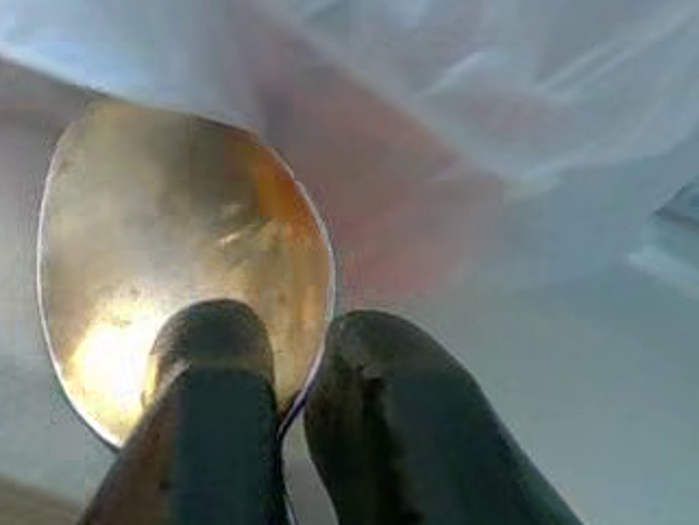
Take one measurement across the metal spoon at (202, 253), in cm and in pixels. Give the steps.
Actual size ≈ 4.1 cm
Endpoints: (37, 291), (324, 226)
Apparent size = √((324 - 37)² + (291 - 226)²) = 294 px
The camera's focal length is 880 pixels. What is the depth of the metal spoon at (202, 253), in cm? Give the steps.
Distance = focal length × actual size / apparent size = 880 × 4.1 / 294 = 12.3 cm
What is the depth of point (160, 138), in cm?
12.5
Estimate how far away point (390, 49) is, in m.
0.107
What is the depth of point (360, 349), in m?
0.082
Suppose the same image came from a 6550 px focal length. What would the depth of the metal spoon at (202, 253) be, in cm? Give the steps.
Distance = focal length × actual size / apparent size = 6550 × 4.1 / 294 = 91.3 cm
